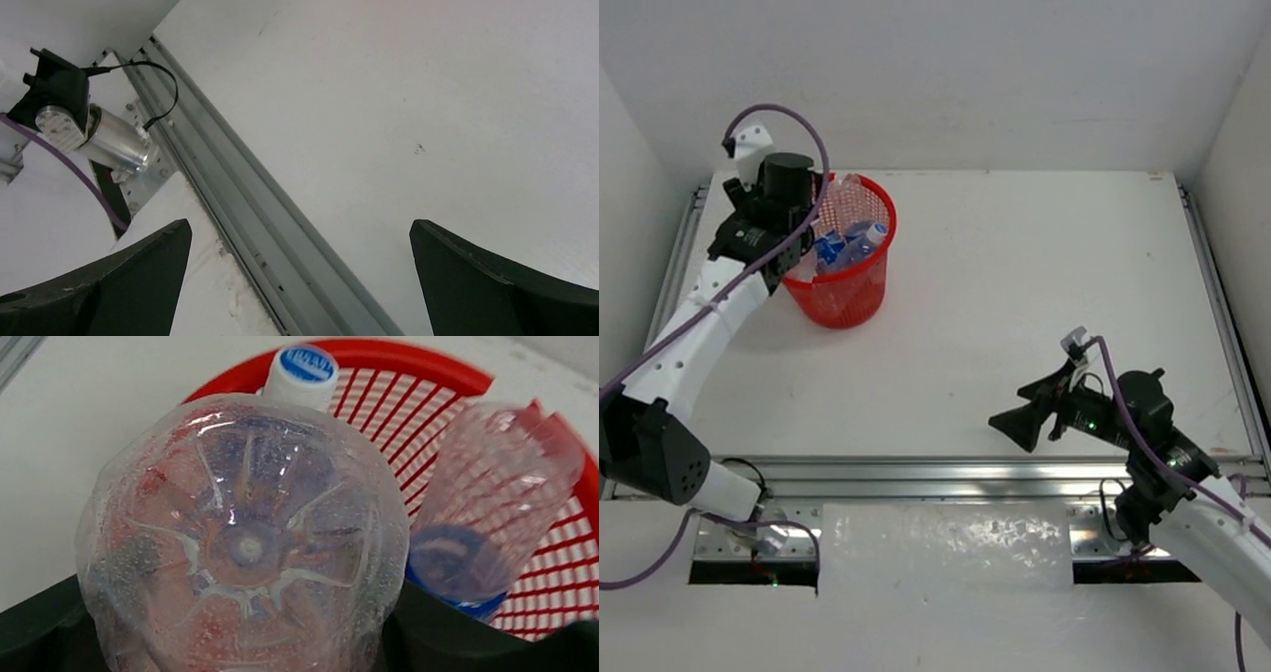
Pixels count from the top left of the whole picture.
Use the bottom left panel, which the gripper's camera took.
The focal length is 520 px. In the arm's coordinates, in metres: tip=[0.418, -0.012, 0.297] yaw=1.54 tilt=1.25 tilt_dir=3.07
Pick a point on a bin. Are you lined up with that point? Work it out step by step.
Bin: at (575, 561)
Spot straight below the gripper: (219, 633)
Offset right in the image ~ 0.182 m
Offset up in the image ~ 0.021 m
Image right, in the arm's axes = (cos(yaw), sin(yaw)) = (cos(1.54), sin(1.54)) = (0.031, 1.000)
Image up, in the arm's axes = (-sin(yaw), cos(yaw)) = (-1.000, 0.031)
Move = offset right * image right + offset up * image up = 0.182 * (0.031, 1.000) + 0.021 * (-1.000, 0.031) = (-0.015, 0.183) m
New position = tip + move = (0.418, -0.012) + (-0.015, 0.183) = (0.403, 0.171) m
Length of the move = sqrt((-0.015)**2 + 0.183**2) = 0.184 m
Lined up (within 0.02 m)? 0.184 >= 0.02, so no
